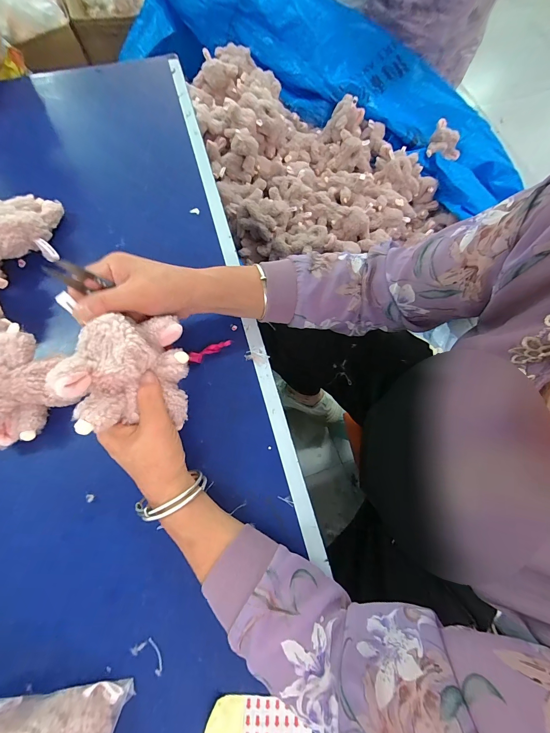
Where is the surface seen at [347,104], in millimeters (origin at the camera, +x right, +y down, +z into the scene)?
(222, -806, 912)

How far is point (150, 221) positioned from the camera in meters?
0.443

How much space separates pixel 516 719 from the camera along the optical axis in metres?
0.161

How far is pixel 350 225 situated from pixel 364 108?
1.464 ft

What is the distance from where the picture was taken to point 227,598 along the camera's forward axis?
0.254m

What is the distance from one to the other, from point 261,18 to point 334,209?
639mm

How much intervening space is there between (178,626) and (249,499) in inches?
5.38

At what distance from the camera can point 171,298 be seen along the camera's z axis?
0.982ft

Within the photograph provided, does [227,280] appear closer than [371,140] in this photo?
Yes

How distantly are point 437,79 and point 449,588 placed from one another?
1.401m

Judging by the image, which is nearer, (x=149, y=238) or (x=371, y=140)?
(x=149, y=238)

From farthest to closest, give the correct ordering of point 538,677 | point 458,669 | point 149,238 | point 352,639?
point 149,238 → point 352,639 → point 458,669 → point 538,677

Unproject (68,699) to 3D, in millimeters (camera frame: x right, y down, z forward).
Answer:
(-186, 299, 266)

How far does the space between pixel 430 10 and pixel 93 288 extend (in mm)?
1332

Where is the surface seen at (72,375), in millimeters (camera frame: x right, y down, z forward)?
(-166, 7, 242)

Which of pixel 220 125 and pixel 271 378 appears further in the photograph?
pixel 220 125

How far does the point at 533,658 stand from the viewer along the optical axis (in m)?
0.179

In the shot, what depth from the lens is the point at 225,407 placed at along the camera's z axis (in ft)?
1.194

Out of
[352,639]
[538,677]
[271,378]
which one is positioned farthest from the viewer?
[271,378]

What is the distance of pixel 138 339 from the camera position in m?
0.269

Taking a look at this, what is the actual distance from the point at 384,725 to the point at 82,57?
1653 millimetres

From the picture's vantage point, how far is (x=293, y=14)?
0.889 meters

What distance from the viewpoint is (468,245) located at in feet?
0.880
